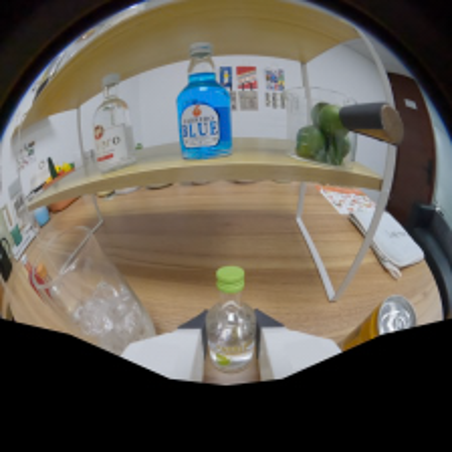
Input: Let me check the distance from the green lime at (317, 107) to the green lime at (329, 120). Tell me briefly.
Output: The distance from the green lime at (317, 107) to the green lime at (329, 120) is 1.2 cm.
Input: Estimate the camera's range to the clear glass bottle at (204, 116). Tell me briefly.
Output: The clear glass bottle at (204, 116) is at a depth of 9.6 cm.
